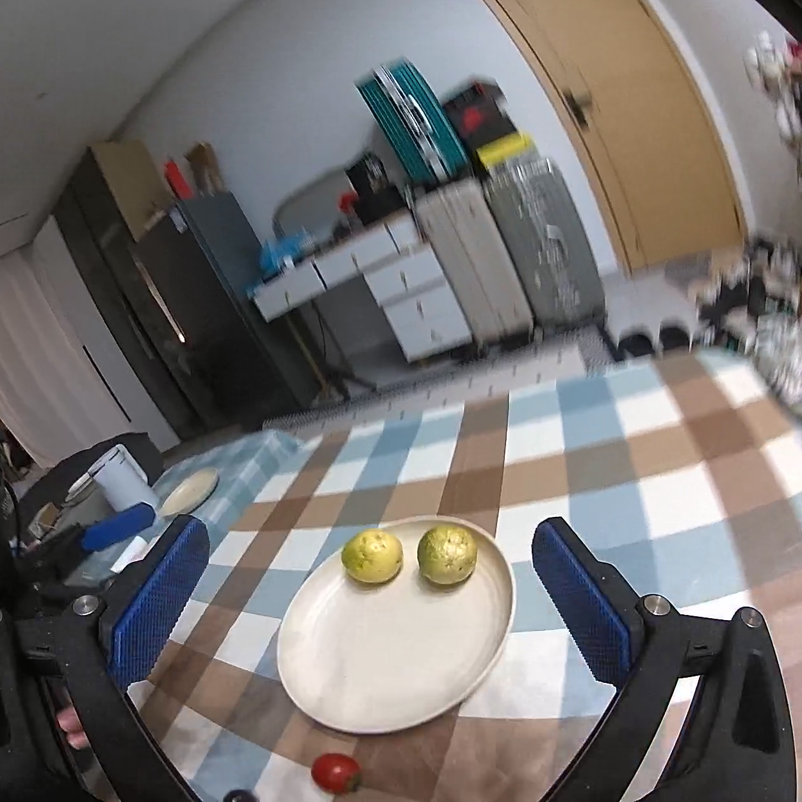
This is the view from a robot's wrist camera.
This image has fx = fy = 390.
- true width of the yellow-green fruit @ <371, 557>: 51 millimeters
- the yellow-green fruit @ <371, 557> depth value: 307 millimeters
- range to the white jug @ <119, 476>: 997 millimeters
- the plate @ <368, 658> / the yellow-green fruit @ <371, 557> distance: 85 millimeters
